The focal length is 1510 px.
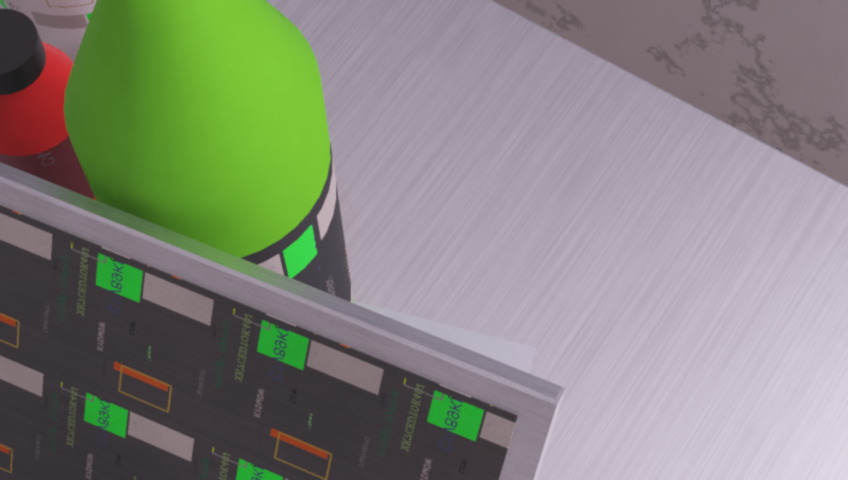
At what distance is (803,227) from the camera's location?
62.9cm

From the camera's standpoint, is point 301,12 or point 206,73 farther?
point 301,12

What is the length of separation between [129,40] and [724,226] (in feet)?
1.032

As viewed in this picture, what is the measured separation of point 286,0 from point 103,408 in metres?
0.288

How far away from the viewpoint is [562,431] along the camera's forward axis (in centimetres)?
58.9

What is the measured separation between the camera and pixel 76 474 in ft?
1.549

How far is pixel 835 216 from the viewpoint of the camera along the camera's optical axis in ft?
2.071

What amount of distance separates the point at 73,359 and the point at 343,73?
25.7 cm

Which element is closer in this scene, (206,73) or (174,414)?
(206,73)

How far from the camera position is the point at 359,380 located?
1.349 ft

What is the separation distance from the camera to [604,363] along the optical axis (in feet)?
1.976

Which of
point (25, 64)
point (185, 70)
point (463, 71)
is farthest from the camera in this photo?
point (463, 71)

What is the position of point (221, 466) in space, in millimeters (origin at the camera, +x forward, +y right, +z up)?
(447, -60, -67)

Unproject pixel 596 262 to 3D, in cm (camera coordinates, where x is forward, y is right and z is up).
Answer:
(62.4, 7.1, -0.9)

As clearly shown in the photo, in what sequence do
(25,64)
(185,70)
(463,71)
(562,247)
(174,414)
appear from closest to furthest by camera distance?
(185,70), (174,414), (25,64), (562,247), (463,71)

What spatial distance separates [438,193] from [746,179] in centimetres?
13.1

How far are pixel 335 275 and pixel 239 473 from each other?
0.097 meters

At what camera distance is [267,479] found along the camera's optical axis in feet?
1.450

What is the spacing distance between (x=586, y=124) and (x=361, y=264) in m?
0.118

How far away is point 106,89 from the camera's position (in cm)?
41.0

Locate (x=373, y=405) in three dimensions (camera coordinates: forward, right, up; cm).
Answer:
(41.3, -1.4, -4.5)

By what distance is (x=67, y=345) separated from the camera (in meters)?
0.447

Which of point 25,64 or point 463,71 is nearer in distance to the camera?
point 25,64
